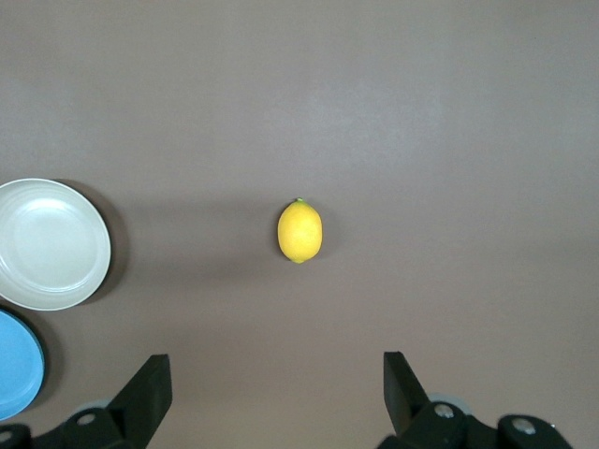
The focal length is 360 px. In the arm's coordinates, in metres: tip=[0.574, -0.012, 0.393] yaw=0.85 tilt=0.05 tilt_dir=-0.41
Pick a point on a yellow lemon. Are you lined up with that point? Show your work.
Yellow lemon: pixel (299, 232)
Spot straight below the gripper: (287, 229)
Error right in the image ≈ 0.016 m
Error up in the image ≈ -0.003 m
Image right, in the arm's axes = (cos(yaw), sin(yaw)) = (cos(0.85), sin(0.85)) = (0.660, 0.751)
Image up, in the arm's axes = (-sin(yaw), cos(yaw)) = (-0.751, 0.660)
Move = error right * image right + error up * image up = 0.016 * (0.660, 0.751) + (-0.003) * (-0.751, 0.660) = (0.013, 0.010) m
Goal = tip + move = (0.574, -0.012) + (0.013, 0.010) = (0.587, -0.002) m
Distance to move = sqrt(0.013^2 + 0.010^2) = 0.016 m
Lined up (within 0.02 m)? 0.016 < 0.02, so yes
